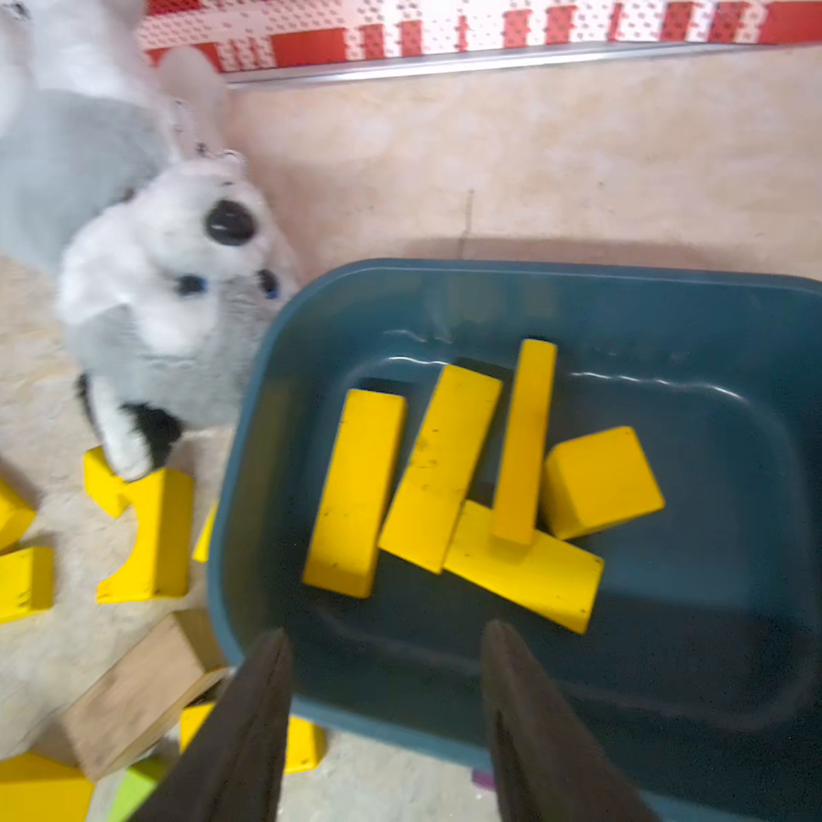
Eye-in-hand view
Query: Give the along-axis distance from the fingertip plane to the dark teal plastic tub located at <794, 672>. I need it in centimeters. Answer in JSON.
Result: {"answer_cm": 5.4}
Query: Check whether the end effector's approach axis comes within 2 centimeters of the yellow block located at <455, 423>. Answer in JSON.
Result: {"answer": false}
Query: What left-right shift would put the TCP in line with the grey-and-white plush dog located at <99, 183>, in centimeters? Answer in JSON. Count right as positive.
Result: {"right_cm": -12.9}
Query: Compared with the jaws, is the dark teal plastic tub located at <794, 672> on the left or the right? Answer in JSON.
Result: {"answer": "right"}
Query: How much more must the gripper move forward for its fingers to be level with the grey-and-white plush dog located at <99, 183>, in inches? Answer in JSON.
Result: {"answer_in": 6.5}
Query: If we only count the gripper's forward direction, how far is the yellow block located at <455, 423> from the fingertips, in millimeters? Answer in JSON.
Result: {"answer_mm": 131}
